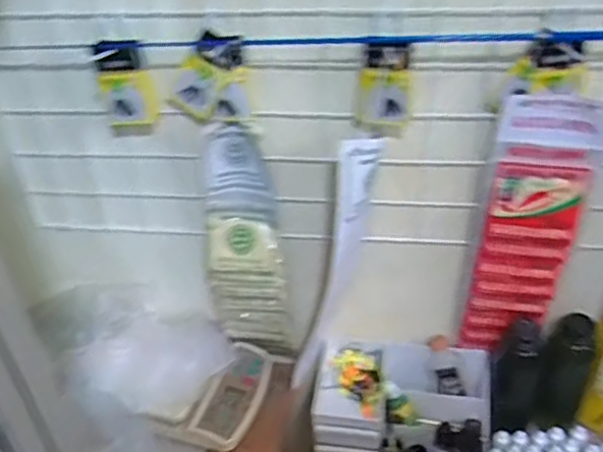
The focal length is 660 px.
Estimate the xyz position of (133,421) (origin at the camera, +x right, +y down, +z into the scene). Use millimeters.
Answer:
(-210, 245, 824)

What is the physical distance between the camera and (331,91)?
81.6 cm

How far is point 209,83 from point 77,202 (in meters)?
0.267

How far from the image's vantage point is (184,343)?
0.904 meters

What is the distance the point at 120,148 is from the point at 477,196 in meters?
0.433

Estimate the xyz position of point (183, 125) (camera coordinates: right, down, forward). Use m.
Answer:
(-0.137, -0.117, 0.771)

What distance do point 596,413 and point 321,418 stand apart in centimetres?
37.5

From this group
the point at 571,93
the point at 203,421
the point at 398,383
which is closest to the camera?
the point at 571,93

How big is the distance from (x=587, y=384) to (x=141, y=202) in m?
0.640

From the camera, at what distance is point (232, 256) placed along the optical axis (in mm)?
828

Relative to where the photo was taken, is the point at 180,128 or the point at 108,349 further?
the point at 108,349

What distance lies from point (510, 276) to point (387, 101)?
278 millimetres

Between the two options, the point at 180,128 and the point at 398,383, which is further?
the point at 398,383

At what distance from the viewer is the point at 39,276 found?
0.910 metres

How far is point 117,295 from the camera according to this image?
926mm

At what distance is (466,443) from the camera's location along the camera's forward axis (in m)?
0.864

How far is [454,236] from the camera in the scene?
820 mm

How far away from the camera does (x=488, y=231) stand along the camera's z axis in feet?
2.601

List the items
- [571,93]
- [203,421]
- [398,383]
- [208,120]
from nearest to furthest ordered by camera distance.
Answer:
[571,93], [208,120], [203,421], [398,383]

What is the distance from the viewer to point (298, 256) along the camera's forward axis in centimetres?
86.6

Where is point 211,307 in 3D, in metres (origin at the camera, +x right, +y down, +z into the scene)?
(-0.127, 0.115, 0.929)

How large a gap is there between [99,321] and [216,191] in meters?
0.272
